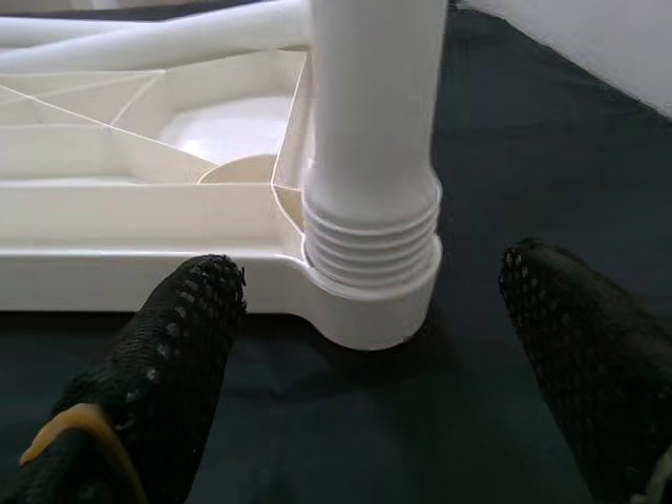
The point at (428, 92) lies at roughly 10.2 centimetres from the camera.
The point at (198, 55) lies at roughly 32.6 centimetres from the camera.
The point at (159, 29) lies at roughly 31.7 centimetres from the camera.
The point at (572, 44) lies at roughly 44.1 centimetres from the camera.
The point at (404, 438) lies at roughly 12.5 centimetres from the camera.
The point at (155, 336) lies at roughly 6.4 centimetres from the camera.
